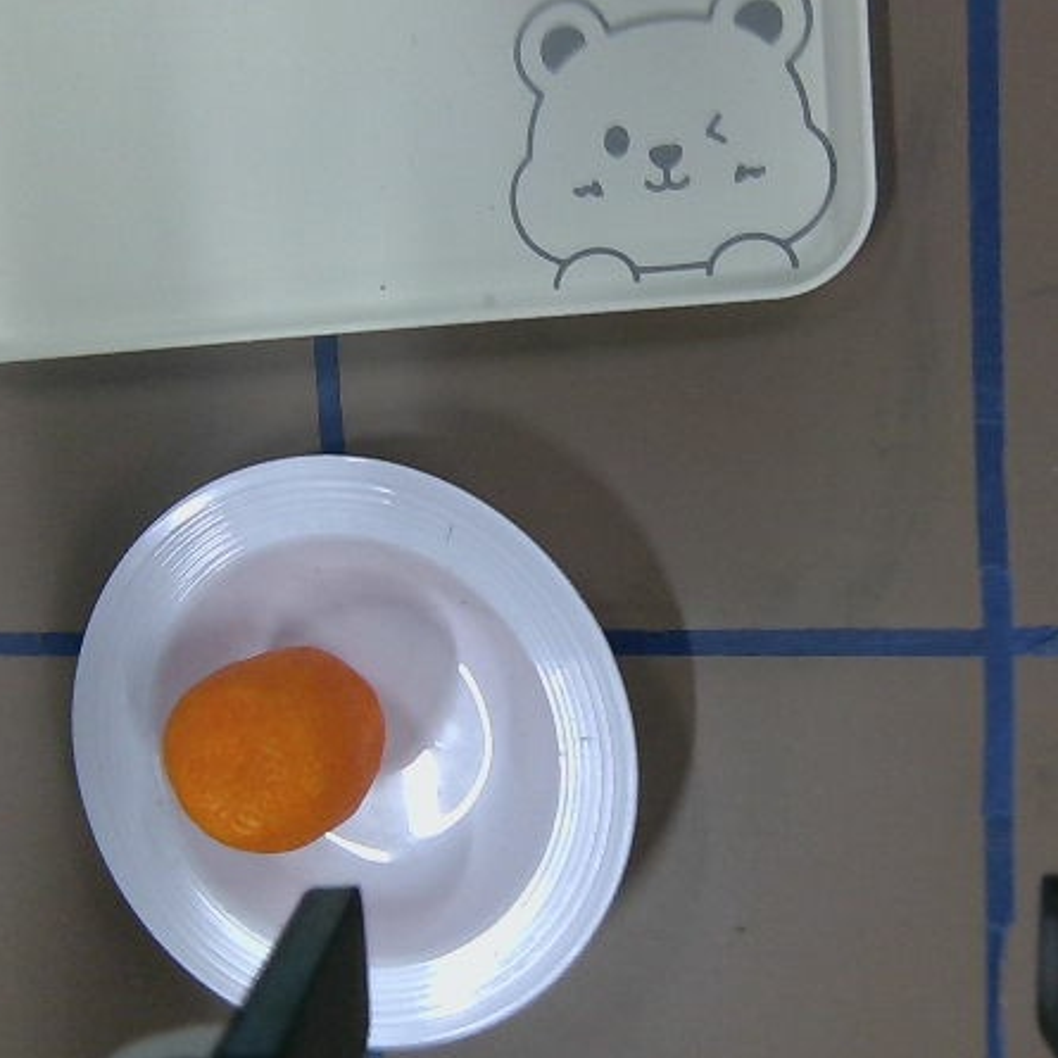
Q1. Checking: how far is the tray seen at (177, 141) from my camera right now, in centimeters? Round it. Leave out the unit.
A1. 43

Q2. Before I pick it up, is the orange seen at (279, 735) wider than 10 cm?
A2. No

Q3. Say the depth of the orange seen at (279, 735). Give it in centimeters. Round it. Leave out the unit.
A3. 38

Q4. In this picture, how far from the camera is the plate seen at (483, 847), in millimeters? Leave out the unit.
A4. 428

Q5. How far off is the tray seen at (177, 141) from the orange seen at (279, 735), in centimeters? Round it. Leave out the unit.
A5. 23

